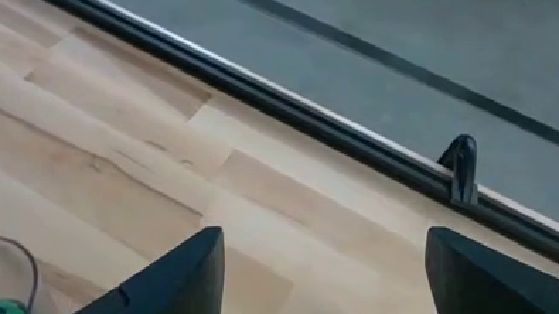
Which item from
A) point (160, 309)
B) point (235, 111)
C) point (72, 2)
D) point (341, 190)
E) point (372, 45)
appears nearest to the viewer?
point (160, 309)

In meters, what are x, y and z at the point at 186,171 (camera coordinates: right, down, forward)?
(-0.084, 0.014, 0.421)

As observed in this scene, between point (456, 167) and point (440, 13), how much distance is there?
71.26 inches

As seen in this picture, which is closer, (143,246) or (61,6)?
(143,246)

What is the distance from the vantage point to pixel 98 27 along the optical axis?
509 millimetres

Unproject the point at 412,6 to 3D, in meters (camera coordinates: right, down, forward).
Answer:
(0.590, -0.666, 2.033)

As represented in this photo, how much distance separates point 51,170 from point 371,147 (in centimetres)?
29.0

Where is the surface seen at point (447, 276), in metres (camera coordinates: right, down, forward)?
(0.035, 0.025, 0.094)

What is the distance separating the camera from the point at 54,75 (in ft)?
1.527

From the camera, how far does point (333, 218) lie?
1.350 ft

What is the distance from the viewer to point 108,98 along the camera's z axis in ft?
1.501

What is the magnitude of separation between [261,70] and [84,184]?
4.395ft

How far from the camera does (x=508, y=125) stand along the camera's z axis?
1.699 meters

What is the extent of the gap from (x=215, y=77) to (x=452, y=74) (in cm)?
156.0

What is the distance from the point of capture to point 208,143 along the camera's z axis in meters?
0.441

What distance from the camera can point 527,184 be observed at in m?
1.547

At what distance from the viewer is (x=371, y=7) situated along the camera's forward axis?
1.992 metres

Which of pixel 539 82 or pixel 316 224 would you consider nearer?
pixel 316 224

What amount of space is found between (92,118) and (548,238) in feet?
1.431

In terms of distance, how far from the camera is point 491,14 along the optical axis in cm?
206.8

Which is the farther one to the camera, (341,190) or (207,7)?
(207,7)

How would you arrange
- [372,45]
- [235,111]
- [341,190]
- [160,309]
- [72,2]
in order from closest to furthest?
1. [160,309]
2. [341,190]
3. [235,111]
4. [72,2]
5. [372,45]

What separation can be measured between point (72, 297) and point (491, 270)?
0.342 meters
